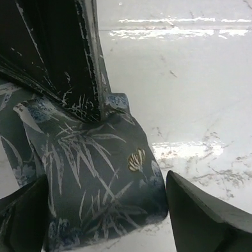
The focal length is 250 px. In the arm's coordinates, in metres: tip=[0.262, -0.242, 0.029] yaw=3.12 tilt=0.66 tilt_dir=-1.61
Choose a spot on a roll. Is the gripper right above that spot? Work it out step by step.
Roll: pixel (95, 167)
Where the gripper would land: (108, 179)
Gap right in the picture ≈ -0.006 m
Gap up in the picture ≈ 0.014 m
Picture right, in the arm's axes = (cos(yaw), sin(yaw)) = (cos(3.12), sin(3.12)) = (-1.000, 0.022)
Picture up, in the arm's axes = (-sin(yaw), cos(yaw)) = (-0.022, -1.000)
Move = gap right × picture right + gap up × picture up = -0.006 × (-1.000, 0.022) + 0.014 × (-0.022, -1.000) = (0.006, -0.014) m
Target = tip + move = (0.262, -0.242) + (0.006, -0.014) = (0.268, -0.256) m
Length of the move = √(0.006² + (-0.014)²) = 0.015 m
Lined up (within 0.02 m)? 0.015 < 0.02, so yes
